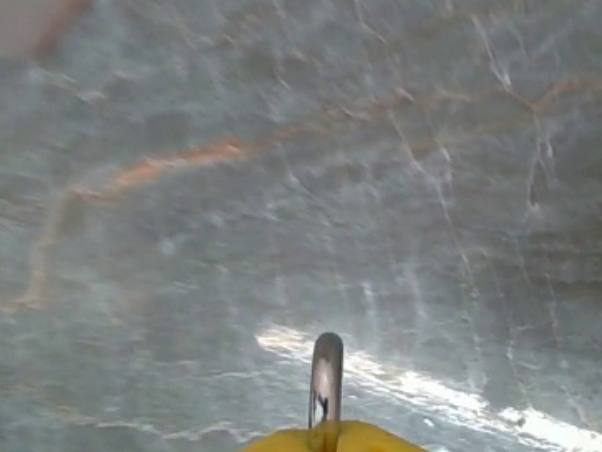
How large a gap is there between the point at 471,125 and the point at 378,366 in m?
0.068

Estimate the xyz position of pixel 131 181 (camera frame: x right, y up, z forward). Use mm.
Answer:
(-53, 14, 208)

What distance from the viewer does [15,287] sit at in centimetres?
24.1

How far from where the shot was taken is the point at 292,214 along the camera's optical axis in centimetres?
18.1

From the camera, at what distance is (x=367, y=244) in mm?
170

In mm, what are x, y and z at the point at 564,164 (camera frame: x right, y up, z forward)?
(60, 14, 144)

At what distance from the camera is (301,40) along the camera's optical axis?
0.174m

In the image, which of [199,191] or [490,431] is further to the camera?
[199,191]

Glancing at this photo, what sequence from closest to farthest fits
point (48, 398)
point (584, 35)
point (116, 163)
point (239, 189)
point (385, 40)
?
point (584, 35)
point (385, 40)
point (239, 189)
point (116, 163)
point (48, 398)

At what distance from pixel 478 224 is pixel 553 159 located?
0.023 meters

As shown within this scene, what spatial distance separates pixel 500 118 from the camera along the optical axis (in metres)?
0.150

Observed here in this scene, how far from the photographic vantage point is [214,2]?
0.611ft

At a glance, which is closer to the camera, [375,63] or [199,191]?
[375,63]

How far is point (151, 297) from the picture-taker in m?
0.209

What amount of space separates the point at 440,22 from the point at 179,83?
0.081 metres

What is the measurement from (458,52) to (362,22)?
0.089 feet

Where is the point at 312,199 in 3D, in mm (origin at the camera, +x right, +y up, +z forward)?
(3, 7, 177)

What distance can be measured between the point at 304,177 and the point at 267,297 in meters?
0.036

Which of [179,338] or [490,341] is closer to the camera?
[490,341]

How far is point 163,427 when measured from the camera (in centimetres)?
21.2

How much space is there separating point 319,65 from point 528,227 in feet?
0.225

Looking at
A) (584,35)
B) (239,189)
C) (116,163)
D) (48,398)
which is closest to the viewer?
(584,35)

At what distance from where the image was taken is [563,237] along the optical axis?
146mm
